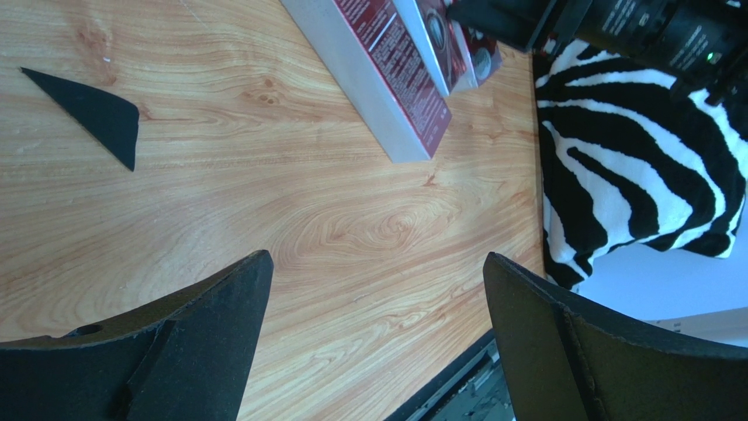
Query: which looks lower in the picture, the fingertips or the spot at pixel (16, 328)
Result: the spot at pixel (16, 328)
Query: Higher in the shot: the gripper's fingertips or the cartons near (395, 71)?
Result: the cartons near (395, 71)
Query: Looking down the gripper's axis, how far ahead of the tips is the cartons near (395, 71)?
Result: 0.175 m
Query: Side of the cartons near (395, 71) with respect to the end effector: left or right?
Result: right
